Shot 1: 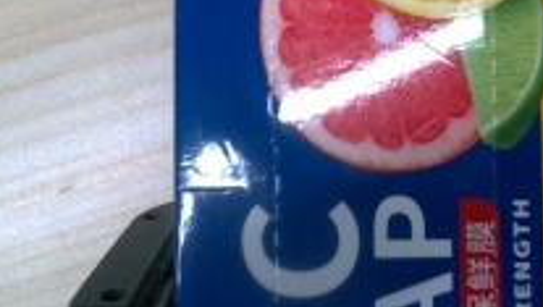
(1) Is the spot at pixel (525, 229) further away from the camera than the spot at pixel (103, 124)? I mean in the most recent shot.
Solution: No
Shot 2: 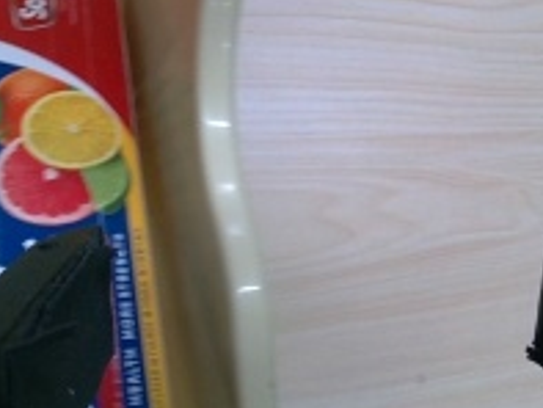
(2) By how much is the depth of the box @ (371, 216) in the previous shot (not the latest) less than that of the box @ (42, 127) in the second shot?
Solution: 0.107 meters
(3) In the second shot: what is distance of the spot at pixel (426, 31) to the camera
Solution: Around 0.351 meters
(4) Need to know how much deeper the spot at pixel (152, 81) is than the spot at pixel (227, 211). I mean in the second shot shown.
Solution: Around 0.044 meters
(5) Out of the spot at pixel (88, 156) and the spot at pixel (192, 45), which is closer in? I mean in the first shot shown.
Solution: The spot at pixel (192, 45)
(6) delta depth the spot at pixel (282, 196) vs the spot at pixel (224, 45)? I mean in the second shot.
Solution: Around 0.157 meters
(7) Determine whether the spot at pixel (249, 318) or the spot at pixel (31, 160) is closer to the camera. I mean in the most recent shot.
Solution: The spot at pixel (249, 318)
